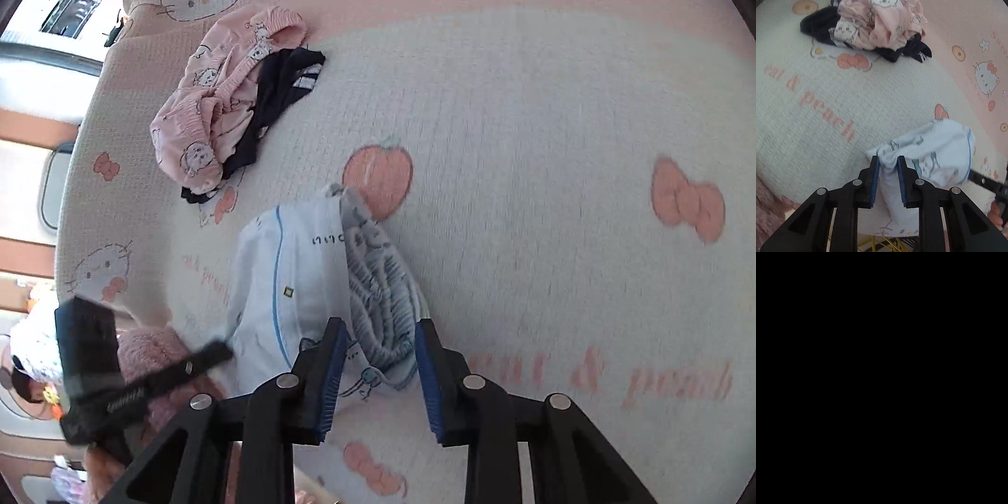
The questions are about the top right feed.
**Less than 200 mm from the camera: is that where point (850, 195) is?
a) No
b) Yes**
b

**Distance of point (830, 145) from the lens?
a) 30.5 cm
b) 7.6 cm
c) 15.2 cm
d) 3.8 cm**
c

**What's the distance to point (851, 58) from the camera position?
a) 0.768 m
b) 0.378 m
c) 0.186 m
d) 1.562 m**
c

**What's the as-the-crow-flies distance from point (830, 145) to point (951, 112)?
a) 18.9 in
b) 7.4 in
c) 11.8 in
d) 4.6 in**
c

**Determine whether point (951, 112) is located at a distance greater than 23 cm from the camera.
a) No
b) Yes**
b

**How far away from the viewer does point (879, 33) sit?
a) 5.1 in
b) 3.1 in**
a

